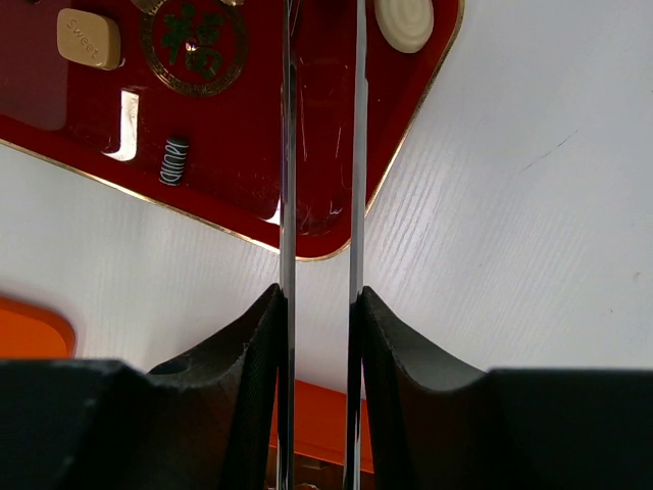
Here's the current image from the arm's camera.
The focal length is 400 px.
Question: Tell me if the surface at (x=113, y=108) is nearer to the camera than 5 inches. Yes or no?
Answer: no

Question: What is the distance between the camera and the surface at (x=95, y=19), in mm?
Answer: around 191 millimetres

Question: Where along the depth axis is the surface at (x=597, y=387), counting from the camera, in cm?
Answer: around 3.3 centimetres

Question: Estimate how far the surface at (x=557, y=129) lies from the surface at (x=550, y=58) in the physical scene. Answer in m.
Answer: around 0.038 metres

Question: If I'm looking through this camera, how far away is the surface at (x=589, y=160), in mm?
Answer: around 234 millimetres

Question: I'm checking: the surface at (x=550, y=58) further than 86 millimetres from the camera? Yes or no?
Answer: yes

